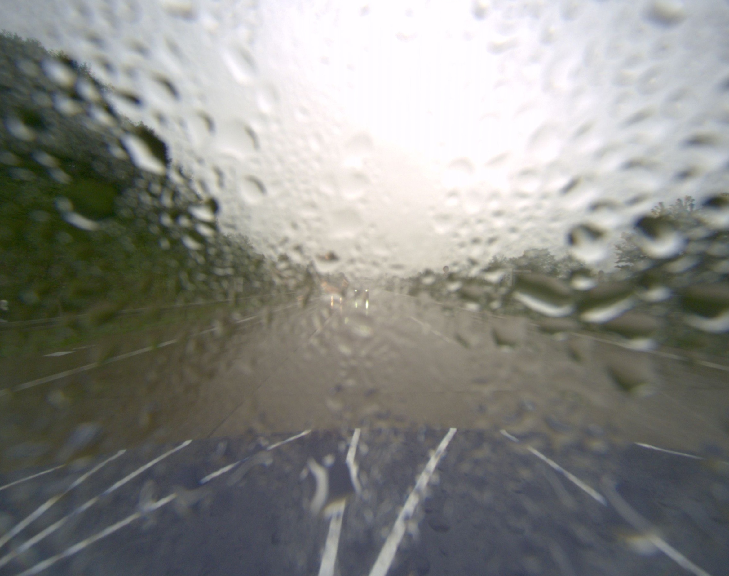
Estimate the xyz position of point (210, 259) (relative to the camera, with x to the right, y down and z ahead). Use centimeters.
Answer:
(-1693, -309, 3048)

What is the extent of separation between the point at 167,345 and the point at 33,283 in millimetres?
9135

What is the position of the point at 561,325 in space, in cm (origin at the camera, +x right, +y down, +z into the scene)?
(686, 131, 1004)

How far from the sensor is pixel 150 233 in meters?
33.0

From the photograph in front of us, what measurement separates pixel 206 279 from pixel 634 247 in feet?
151

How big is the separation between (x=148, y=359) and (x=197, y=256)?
27.9 metres

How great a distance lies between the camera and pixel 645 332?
752 cm

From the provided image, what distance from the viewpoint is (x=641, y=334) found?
7.44 m

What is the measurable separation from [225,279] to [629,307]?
3259cm

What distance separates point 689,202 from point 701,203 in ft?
7.79

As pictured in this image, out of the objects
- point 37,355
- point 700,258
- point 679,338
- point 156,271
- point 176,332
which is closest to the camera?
point 679,338

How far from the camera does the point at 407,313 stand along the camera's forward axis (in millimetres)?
15000

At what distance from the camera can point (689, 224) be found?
27861 millimetres

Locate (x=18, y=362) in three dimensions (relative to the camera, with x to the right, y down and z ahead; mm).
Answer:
(-8354, 1785, 6600)

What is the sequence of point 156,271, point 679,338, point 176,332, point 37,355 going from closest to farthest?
point 679,338 → point 37,355 → point 176,332 → point 156,271

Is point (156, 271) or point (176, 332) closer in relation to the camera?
point (176, 332)

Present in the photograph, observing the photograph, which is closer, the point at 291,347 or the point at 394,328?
the point at 291,347

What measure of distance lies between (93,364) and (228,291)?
24.8 m

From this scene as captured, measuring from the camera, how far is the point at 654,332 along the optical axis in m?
7.24

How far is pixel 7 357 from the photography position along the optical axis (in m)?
6.83

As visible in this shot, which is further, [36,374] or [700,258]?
[700,258]

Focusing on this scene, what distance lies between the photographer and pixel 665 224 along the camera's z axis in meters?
28.7

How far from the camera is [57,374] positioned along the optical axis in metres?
5.54
